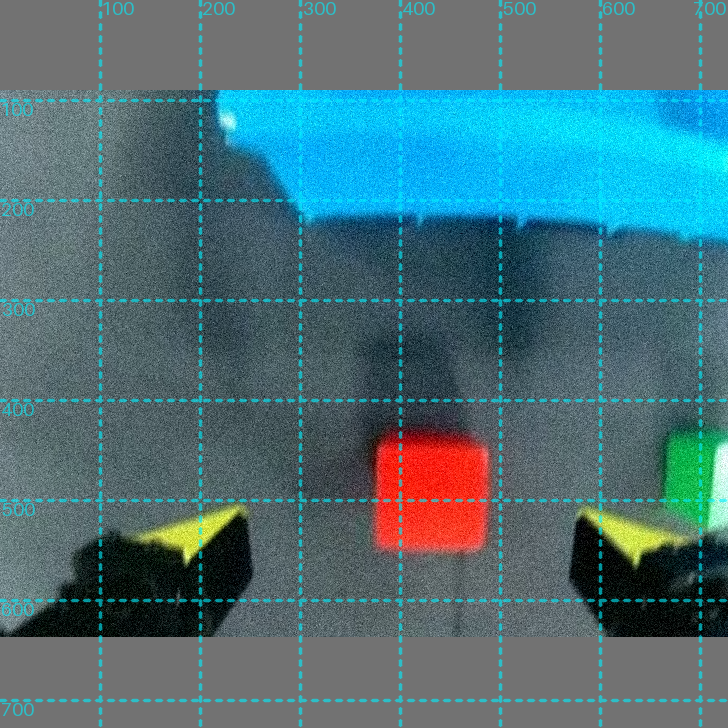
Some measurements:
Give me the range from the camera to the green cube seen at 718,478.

11.5 cm

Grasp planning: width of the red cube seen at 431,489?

2.9 cm

